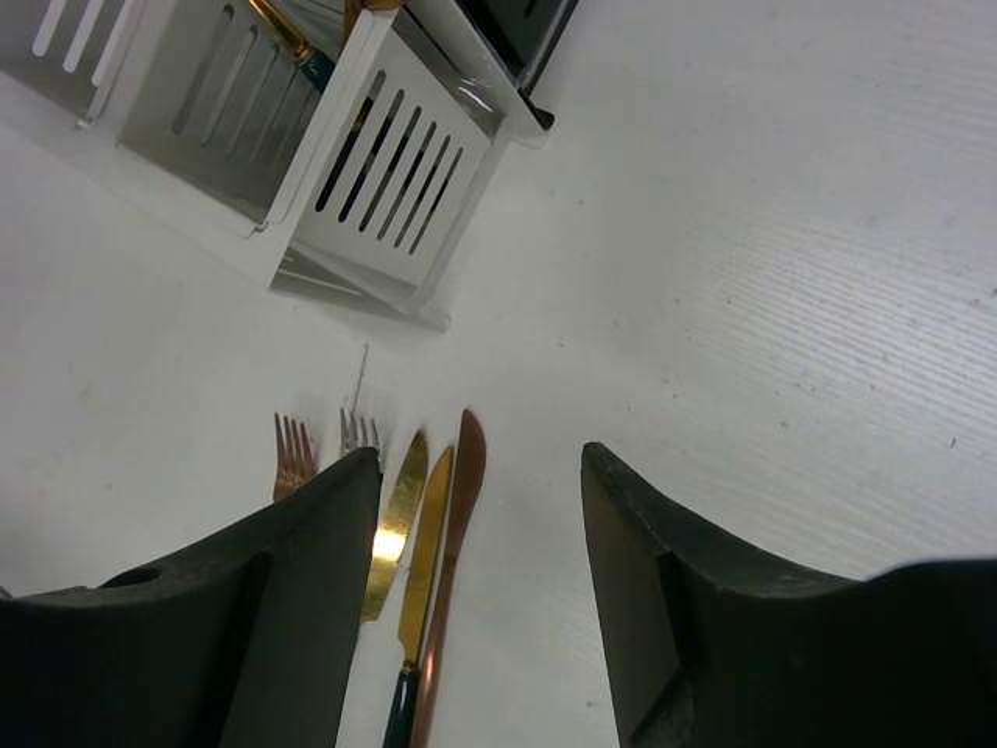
Question: Could you tell me how far to the left or right the rose-gold fork at x=296, y=460 is from the fingers? Give it in mm.
Answer: Left: 108 millimetres.

Question: Would you need to slide right to line up with the copper utensil at x=469, y=468?
Answer: No.

Question: Estimate how much forward motion is left before the fingertips draw level with the copper utensil at x=469, y=468. Give it in mm.
Answer: About 80 millimetres.

